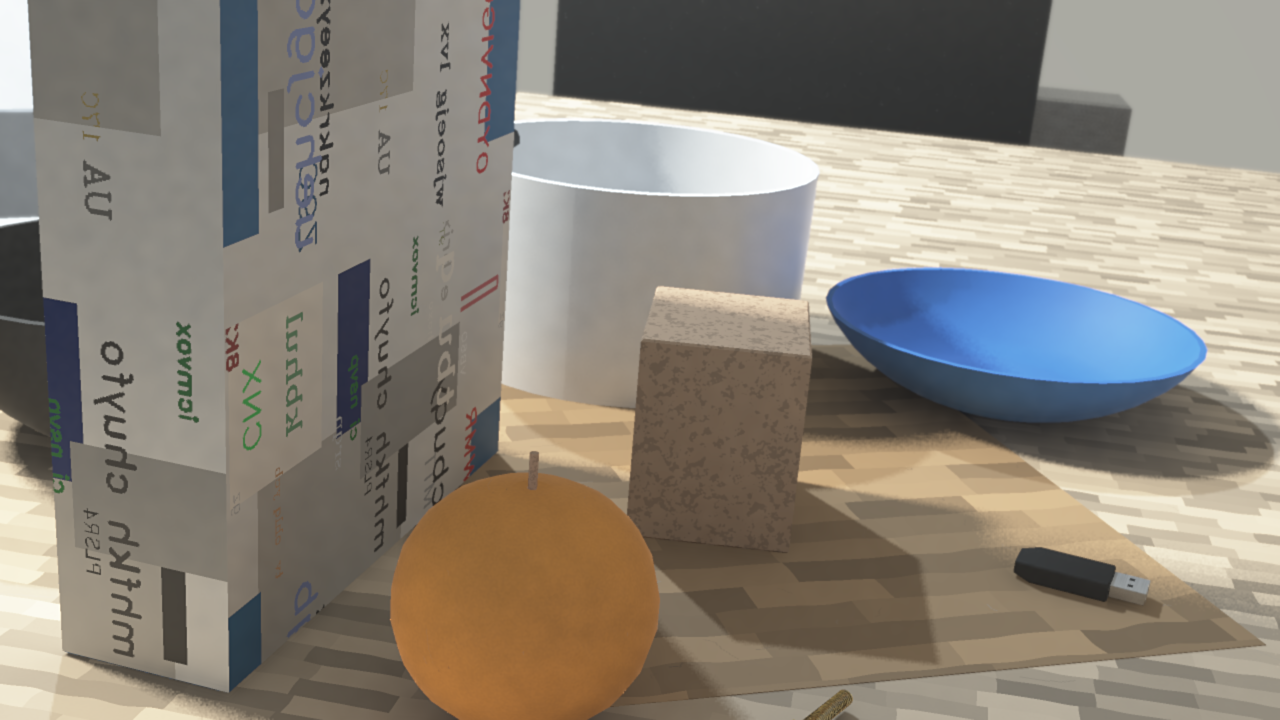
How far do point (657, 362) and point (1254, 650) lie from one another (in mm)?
215

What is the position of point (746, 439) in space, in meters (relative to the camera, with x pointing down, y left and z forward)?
(0.027, -0.036, 0.512)

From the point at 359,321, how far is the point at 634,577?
12.5cm

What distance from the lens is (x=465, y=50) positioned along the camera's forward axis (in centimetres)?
49.4

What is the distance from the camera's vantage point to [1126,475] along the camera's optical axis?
620mm

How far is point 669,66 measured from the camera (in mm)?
1810

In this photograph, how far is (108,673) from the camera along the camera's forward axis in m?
0.420

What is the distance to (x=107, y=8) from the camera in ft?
1.188

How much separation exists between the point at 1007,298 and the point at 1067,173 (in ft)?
1.721

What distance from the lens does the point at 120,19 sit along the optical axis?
362 millimetres

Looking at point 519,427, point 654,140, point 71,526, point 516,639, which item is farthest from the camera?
point 654,140

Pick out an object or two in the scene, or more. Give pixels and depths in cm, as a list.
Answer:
- bowl (1013,342): 75.5 cm
- plug (1079,575): 50.9 cm

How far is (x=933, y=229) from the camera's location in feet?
3.338

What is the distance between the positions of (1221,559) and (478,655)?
30.8cm

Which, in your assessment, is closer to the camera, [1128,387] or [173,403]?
[173,403]

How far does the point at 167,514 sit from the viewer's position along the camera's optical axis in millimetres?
401

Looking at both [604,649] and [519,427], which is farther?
[519,427]

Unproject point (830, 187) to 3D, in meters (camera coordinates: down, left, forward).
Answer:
(-0.129, -0.143, 1.123)
